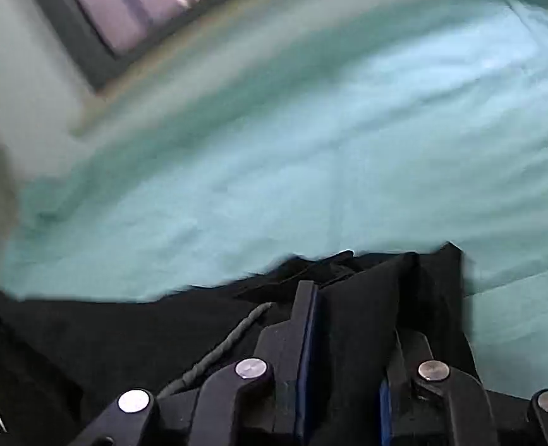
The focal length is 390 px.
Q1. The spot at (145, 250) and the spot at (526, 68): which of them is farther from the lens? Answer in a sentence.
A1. Of the spot at (145, 250) and the spot at (526, 68), the camera is farther from the spot at (145, 250).

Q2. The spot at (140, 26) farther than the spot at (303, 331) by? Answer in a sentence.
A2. The spot at (140, 26) sits deeper in the scene than the spot at (303, 331), by 0.894 meters.

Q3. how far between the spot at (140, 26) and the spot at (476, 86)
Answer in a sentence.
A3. From the spot at (140, 26) to the spot at (476, 86) it is 0.935 meters.

